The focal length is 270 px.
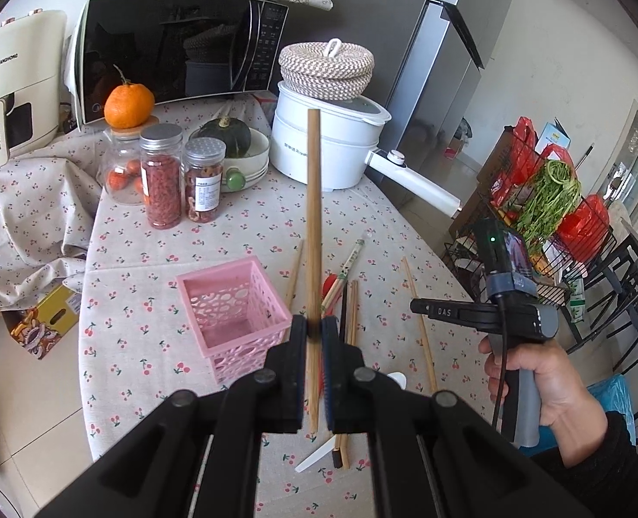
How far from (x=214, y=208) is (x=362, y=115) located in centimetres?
28.6

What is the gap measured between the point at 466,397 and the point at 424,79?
645 millimetres

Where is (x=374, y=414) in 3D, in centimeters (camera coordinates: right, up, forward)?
(1.5, -4.3, 6.3)

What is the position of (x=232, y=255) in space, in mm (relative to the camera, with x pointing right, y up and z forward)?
(-120, 5, 357)

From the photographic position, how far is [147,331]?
0.25 metres

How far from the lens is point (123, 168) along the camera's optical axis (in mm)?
319

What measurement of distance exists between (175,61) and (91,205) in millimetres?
335

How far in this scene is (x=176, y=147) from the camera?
0.28 metres

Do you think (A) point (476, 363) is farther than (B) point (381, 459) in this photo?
Yes

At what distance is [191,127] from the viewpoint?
1.686 feet

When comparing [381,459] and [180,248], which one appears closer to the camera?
[381,459]

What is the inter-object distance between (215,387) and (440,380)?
280 mm

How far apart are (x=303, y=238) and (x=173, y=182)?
215 mm

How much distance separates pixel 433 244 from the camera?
3.562ft

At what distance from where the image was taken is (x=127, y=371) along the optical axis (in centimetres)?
20.8

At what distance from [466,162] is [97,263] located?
9.903ft

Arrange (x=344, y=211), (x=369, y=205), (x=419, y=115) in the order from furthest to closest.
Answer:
1. (x=419, y=115)
2. (x=369, y=205)
3. (x=344, y=211)

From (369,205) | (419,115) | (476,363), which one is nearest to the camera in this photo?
(476,363)

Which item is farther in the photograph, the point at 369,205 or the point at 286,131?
the point at 369,205

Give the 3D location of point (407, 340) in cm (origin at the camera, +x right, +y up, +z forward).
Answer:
(12.2, -11.2, 34.0)

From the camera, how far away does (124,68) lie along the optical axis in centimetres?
27.4

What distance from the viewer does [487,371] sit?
20.1 centimetres

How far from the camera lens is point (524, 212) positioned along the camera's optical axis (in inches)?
15.07
